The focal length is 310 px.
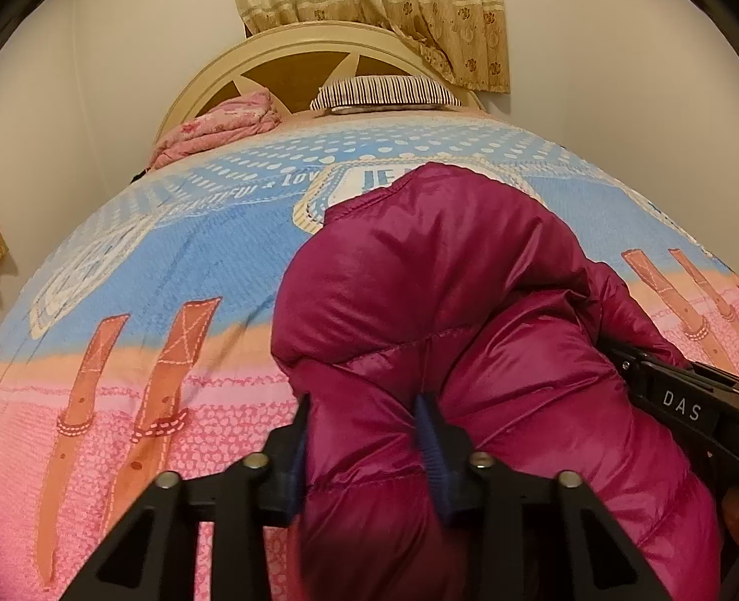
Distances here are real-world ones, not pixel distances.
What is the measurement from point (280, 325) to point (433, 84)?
1383 mm

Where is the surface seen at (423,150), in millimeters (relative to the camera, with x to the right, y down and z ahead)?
(108, -303, 555)

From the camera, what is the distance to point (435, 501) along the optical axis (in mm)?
69

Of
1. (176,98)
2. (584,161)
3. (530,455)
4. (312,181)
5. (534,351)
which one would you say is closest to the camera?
(530,455)

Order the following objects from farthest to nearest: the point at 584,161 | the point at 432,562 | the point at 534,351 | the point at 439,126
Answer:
the point at 439,126, the point at 584,161, the point at 534,351, the point at 432,562

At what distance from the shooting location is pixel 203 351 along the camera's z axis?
200mm

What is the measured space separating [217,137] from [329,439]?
4.250 ft

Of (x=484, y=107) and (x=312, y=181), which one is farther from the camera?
(x=484, y=107)

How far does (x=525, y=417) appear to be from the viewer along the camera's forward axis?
97mm

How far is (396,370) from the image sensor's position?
11.2cm

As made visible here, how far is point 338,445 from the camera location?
0.09 metres

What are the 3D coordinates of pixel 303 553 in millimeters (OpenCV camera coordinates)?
(-20, 78, 69)

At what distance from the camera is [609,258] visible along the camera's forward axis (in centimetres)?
25.7

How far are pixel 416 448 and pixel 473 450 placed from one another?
0.99 inches

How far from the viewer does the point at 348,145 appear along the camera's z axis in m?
0.61

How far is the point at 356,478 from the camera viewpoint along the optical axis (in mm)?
85

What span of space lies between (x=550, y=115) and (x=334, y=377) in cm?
212.7

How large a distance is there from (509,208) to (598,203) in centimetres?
39.6

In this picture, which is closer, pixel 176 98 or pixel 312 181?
pixel 312 181

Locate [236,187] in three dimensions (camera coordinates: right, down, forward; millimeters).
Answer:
(-236, -206, 486)

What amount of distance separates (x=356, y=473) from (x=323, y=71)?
5.630ft

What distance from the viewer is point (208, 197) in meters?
0.48

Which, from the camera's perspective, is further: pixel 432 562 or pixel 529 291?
pixel 529 291
